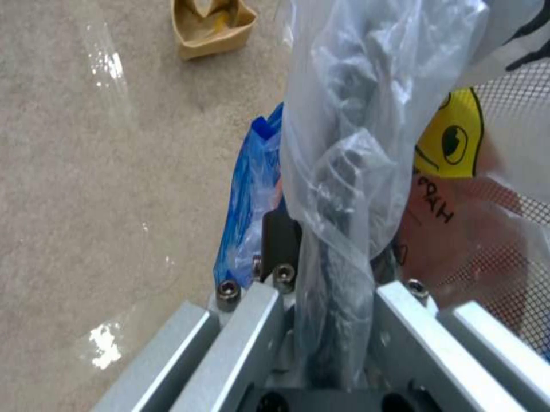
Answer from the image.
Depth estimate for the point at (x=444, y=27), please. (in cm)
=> Somewhere near 8 cm.
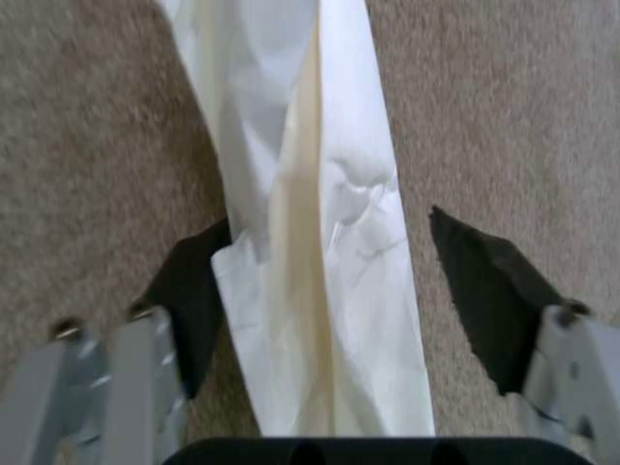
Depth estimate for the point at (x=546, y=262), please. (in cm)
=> Somewhere near 24 cm.
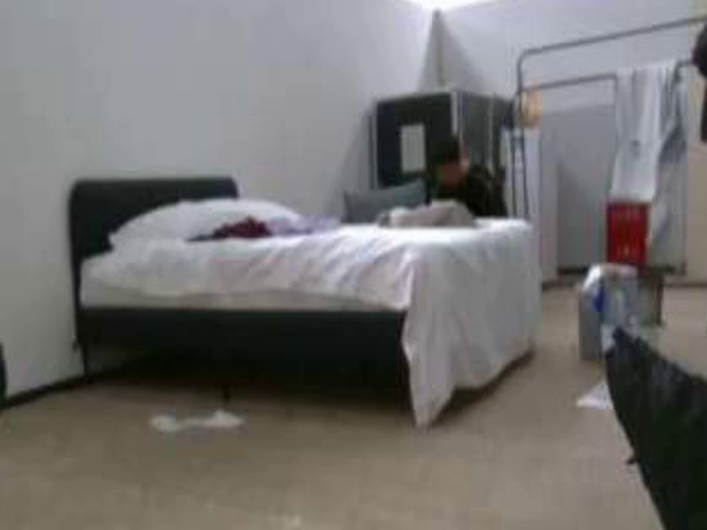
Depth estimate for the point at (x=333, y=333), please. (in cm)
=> Somewhere near 303 cm.
